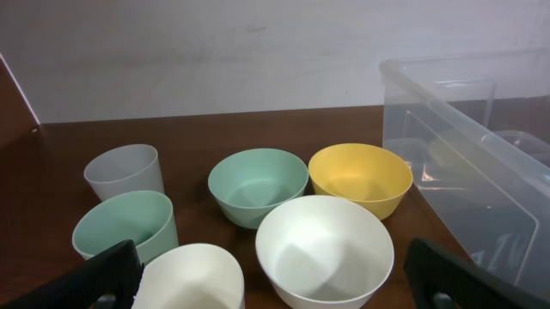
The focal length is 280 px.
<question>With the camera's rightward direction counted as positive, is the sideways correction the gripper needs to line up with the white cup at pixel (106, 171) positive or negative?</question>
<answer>Negative.</answer>
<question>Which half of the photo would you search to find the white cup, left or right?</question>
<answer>Left.</answer>
